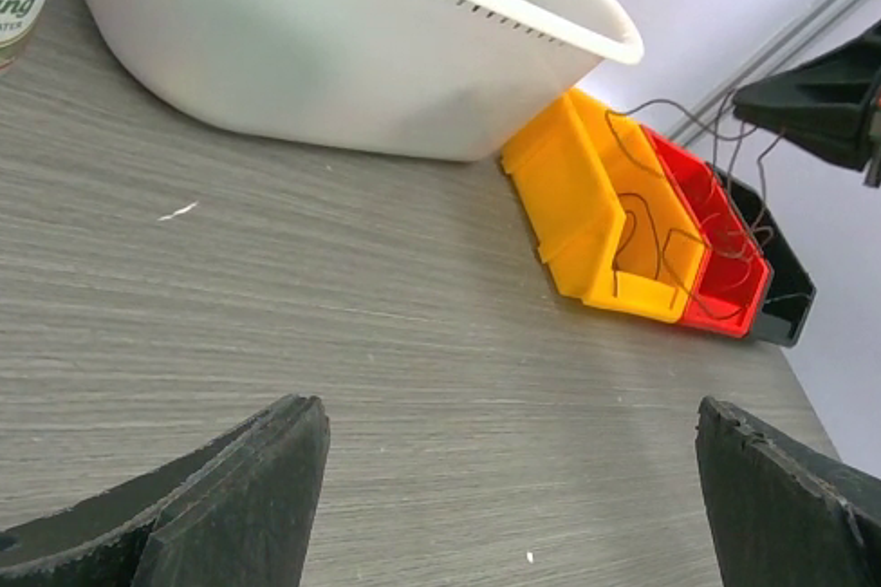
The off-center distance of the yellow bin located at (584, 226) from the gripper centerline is 4.6 cm right.
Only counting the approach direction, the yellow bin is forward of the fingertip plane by 29.7 cm.
